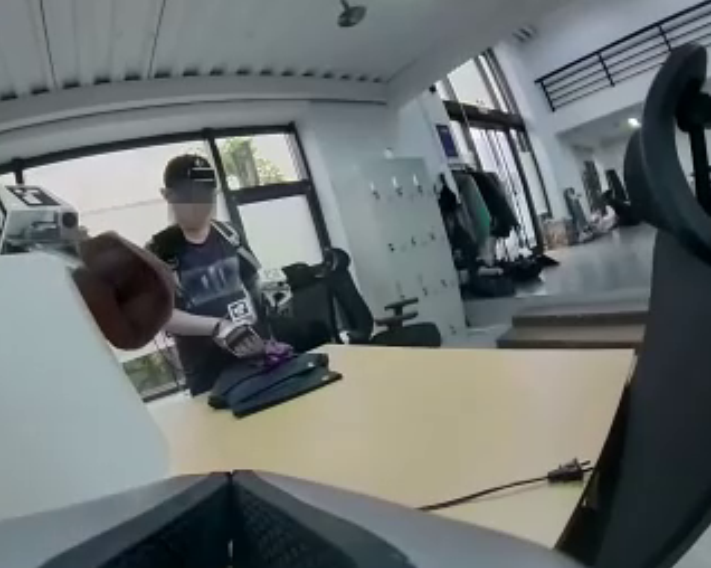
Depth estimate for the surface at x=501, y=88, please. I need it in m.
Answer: 5.768m
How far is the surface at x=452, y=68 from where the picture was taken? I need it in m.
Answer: 3.238m
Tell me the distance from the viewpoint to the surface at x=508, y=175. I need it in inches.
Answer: 213.2in
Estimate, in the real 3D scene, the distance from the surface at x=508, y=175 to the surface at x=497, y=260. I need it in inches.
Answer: 74.1in
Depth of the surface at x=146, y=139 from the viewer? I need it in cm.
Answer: 239.7cm
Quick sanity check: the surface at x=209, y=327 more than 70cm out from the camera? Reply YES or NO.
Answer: YES
